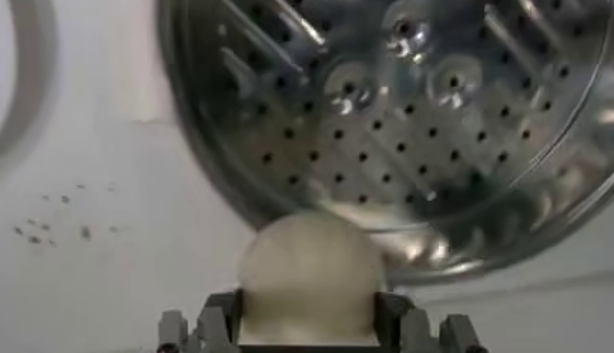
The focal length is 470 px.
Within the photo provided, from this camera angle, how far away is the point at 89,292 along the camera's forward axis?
495mm

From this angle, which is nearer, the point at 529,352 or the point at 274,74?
the point at 274,74

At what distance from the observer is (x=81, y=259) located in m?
0.483

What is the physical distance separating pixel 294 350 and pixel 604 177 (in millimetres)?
214

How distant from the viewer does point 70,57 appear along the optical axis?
0.421m

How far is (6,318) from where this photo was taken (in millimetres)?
496

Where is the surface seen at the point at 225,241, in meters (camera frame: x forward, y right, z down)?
(0.492, -0.087, 0.069)

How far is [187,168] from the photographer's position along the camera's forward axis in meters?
0.463

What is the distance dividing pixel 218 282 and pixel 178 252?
0.183ft

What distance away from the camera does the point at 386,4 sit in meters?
0.297

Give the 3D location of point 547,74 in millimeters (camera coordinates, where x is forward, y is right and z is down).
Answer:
(321, 160, -68)

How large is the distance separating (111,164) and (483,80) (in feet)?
1.131

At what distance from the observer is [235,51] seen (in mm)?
297

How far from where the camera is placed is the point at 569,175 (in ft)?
0.989

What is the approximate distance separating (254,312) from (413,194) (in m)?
0.159

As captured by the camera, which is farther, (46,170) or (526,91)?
(46,170)

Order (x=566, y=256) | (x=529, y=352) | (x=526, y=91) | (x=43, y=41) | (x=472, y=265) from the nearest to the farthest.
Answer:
(x=472, y=265) → (x=526, y=91) → (x=43, y=41) → (x=529, y=352) → (x=566, y=256)

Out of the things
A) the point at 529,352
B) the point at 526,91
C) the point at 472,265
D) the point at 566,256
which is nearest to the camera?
the point at 472,265

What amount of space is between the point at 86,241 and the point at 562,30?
461 millimetres

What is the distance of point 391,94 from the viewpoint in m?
0.314

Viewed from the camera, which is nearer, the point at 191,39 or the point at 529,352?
the point at 191,39

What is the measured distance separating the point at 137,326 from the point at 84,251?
10.6 centimetres

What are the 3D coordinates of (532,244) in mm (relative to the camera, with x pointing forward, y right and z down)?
(281, 133, 40)
